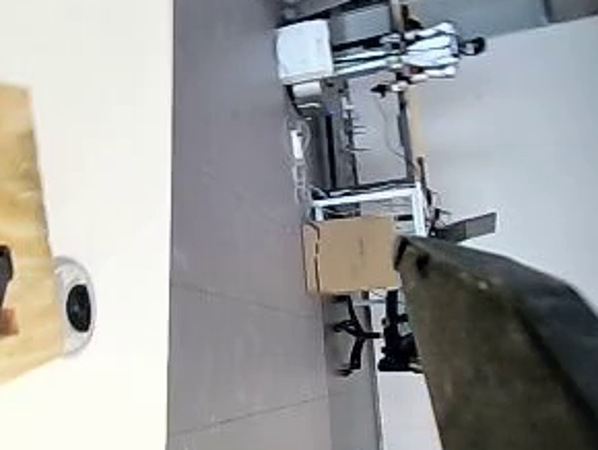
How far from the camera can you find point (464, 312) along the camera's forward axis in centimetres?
8.0

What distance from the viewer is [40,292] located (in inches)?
11.80

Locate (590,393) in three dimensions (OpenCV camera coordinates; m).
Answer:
(0.026, 0.015, 0.062)

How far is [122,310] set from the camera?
1.228 ft

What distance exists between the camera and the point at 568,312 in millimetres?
71

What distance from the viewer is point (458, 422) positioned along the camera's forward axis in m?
0.09

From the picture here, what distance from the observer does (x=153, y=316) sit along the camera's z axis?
0.41 m

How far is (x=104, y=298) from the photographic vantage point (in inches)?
13.98

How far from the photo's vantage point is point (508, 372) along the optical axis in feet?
0.23

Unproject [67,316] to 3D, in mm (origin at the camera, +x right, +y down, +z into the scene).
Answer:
(-122, 49, 320)

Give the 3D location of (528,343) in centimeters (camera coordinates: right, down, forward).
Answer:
(2.3, 1.2, 6.8)

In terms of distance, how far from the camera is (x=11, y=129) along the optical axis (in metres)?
0.30
